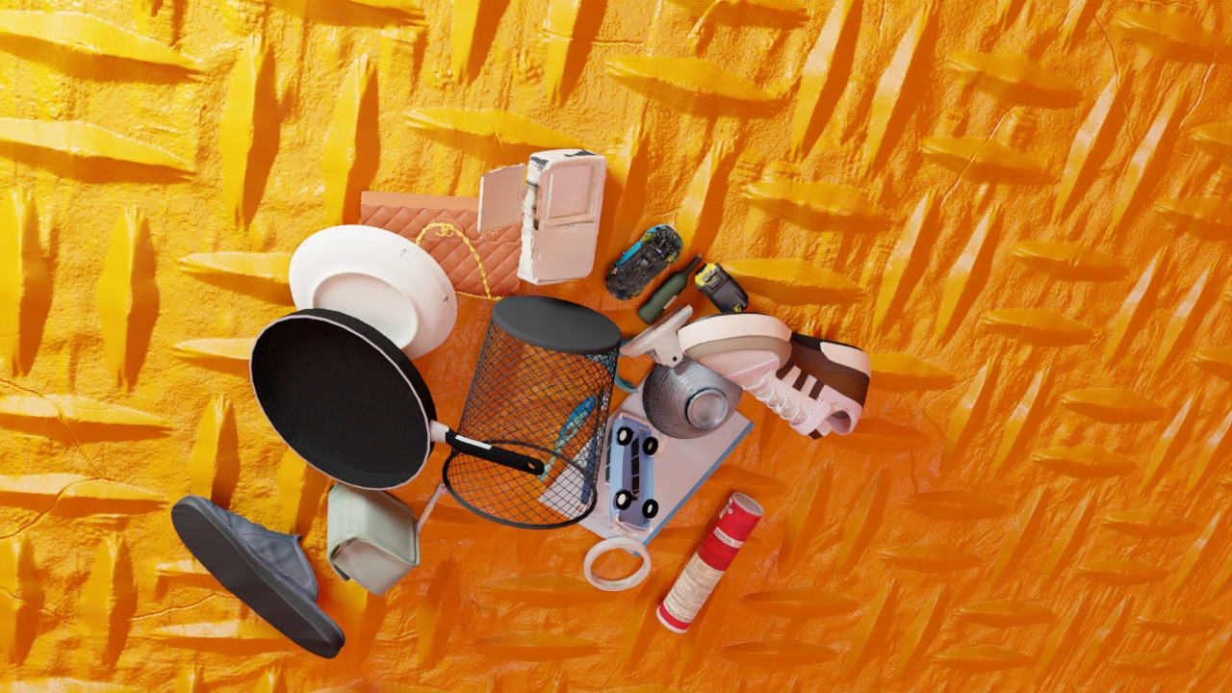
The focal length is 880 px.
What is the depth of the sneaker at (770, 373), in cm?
107.8
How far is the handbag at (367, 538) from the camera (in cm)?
105.6
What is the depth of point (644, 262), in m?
1.02
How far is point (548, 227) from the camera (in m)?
0.92
